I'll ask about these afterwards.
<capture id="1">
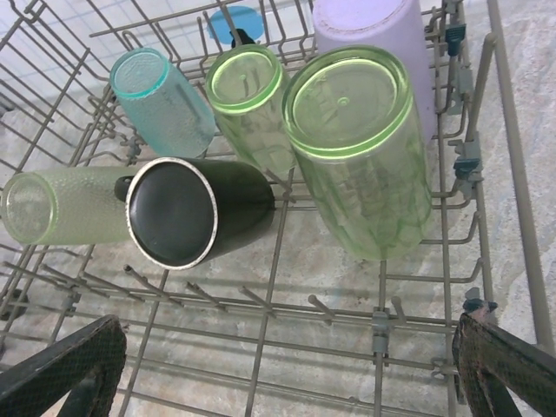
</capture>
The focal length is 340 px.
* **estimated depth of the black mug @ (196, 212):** 23.1 cm
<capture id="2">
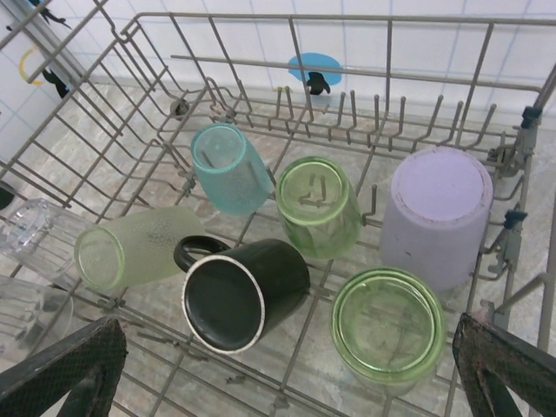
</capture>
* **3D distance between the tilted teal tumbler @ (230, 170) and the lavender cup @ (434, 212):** 18.3 cm
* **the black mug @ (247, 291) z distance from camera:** 26.1 cm
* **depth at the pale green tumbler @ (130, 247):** 30.0 cm
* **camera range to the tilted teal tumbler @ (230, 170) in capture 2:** 31.9 cm
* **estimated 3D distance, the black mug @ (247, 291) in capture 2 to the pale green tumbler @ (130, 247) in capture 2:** 11.8 cm
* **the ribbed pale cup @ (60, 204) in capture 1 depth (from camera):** 25.9 cm
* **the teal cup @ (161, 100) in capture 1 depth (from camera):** 29.7 cm
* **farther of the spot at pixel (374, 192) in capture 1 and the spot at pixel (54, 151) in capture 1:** the spot at pixel (54, 151) in capture 1
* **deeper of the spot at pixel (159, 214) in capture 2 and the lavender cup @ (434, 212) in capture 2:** the spot at pixel (159, 214) in capture 2
